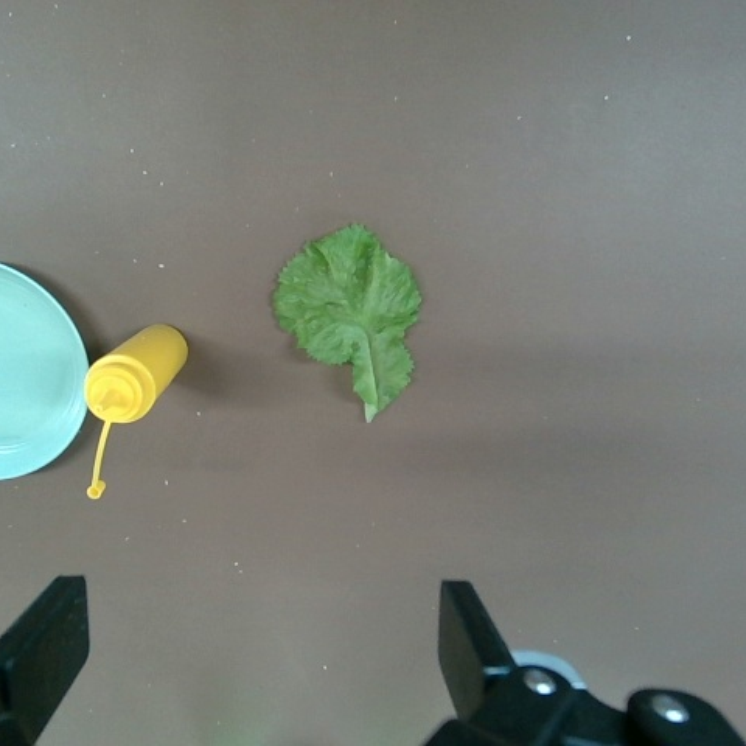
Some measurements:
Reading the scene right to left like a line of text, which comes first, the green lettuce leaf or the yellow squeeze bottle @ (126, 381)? The green lettuce leaf.
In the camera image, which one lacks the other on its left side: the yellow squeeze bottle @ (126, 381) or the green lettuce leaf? The yellow squeeze bottle.
